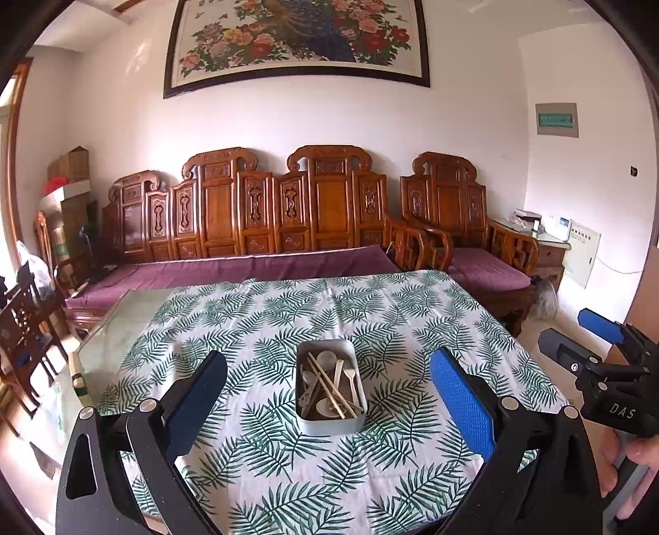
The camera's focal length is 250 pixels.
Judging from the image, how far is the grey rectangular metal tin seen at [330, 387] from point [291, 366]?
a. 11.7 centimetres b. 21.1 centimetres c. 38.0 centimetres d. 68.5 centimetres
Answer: a. 11.7 centimetres
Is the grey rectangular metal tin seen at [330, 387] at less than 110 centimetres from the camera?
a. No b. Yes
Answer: b. Yes
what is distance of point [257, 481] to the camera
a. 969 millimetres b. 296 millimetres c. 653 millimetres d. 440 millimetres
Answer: b. 296 millimetres
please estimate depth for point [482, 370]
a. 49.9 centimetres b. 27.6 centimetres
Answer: a. 49.9 centimetres
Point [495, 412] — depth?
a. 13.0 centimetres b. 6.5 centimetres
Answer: b. 6.5 centimetres
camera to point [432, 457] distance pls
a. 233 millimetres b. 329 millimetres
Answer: b. 329 millimetres
